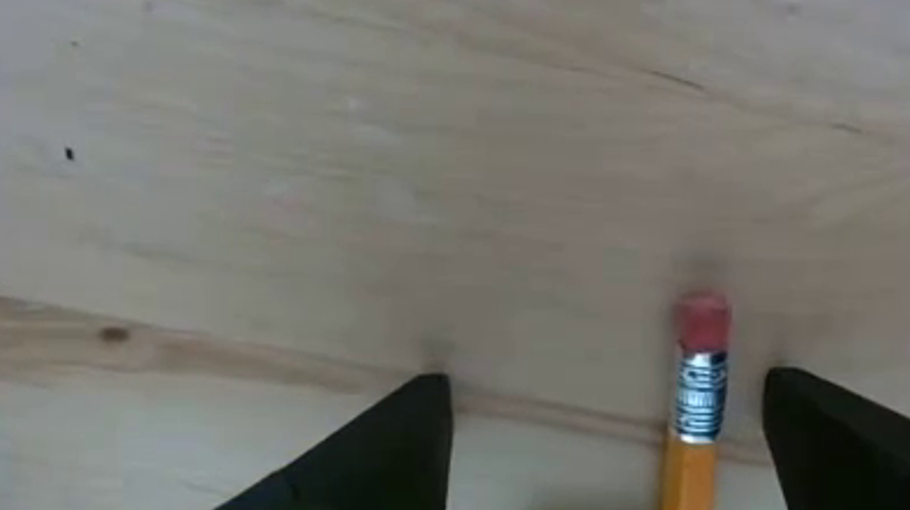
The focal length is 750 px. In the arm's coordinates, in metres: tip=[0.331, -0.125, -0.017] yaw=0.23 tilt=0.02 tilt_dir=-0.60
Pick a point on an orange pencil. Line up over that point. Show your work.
Orange pencil: at (689, 499)
Where the gripper would land: (604, 394)
Gap right in the image: about 0.012 m
Gap up in the image: about -0.013 m
Image right, in the arm's axes = (cos(yaw), sin(yaw)) = (cos(0.23), sin(0.23)) = (0.974, 0.228)
Image up, in the arm's axes = (-sin(yaw), cos(yaw)) = (-0.228, 0.974)
Move = gap right * image right + gap up * image up = 0.012 * (0.974, 0.228) + (-0.013) * (-0.228, 0.974) = (0.015, -0.010) m
Goal = tip + move = (0.331, -0.125) + (0.015, -0.010) = (0.346, -0.135) m
Distance to move = sqrt(0.015^2 + (-0.010)^2) = 0.018 m
Lined up already (within 0.02 m)? 0.018 < 0.02, so yes
